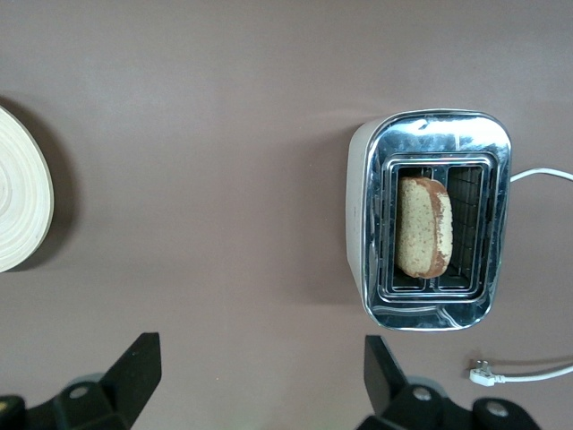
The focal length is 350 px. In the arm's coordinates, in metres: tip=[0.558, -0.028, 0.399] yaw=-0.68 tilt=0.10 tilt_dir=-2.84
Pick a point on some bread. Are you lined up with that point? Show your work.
Bread: pixel (423, 253)
Where the gripper would land: (293, 204)
Gap right in the picture ≈ 0.138 m
Gap up in the picture ≈ -0.015 m
Picture right, in the arm's axes = (cos(yaw), sin(yaw)) = (cos(-0.68), sin(-0.68)) = (0.778, -0.629)
Picture up, in the arm's axes = (-sin(yaw), cos(yaw)) = (0.629, 0.778)
Move = gap right × picture right + gap up × picture up = 0.138 × (0.778, -0.629) + (-0.015) × (0.629, 0.778) = (0.098, -0.098) m
Target = tip + move = (0.558, -0.028) + (0.098, -0.098) = (0.656, -0.126) m
Distance to move = √(0.098² + (-0.098)²) = 0.139 m
Lined up (within 0.02 m)? 0.139 ≥ 0.02, so no
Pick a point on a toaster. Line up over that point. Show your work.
Toaster: pixel (458, 148)
Where the gripper would land: (293, 204)
Gap right in the picture ≈ 0.176 m
Gap up in the picture ≈ 0.088 m
Picture right, in the arm's axes = (cos(yaw), sin(yaw)) = (cos(-0.68), sin(-0.68)) = (0.778, -0.629)
Picture up, in the arm's axes = (-sin(yaw), cos(yaw)) = (0.629, 0.778)
Move = gap right × picture right + gap up × picture up = 0.176 × (0.778, -0.629) + 0.088 × (0.629, 0.778) = (0.192, -0.042) m
Target = tip + move = (0.558, -0.028) + (0.192, -0.042) = (0.750, -0.070) m
Distance to move = √(0.192² + (-0.042)²) = 0.197 m
Lined up before moving (within 0.02 m)? 0.197 ≥ 0.02, so no
